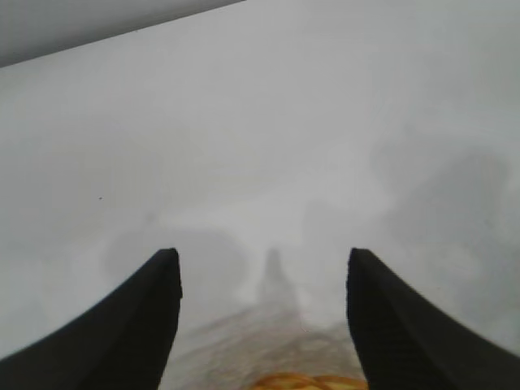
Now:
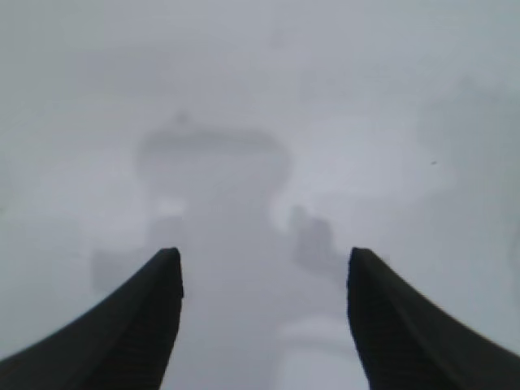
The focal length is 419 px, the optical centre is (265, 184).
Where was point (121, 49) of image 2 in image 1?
out of view
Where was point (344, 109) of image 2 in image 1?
out of view
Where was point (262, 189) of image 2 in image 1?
out of view
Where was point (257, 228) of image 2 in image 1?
out of view
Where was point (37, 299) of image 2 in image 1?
out of view
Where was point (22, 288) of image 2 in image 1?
out of view
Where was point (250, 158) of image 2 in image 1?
out of view
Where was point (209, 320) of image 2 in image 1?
out of view
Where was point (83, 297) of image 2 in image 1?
out of view
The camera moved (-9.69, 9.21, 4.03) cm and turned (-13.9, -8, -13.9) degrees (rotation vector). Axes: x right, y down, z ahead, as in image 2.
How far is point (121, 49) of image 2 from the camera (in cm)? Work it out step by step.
Same point in image 1: out of view, so can't triangulate
Depth by eye ≈ 23.8 cm
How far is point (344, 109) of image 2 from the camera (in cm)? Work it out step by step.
Same point in image 1: out of view, so can't triangulate
Depth by eye ≈ 23.2 cm
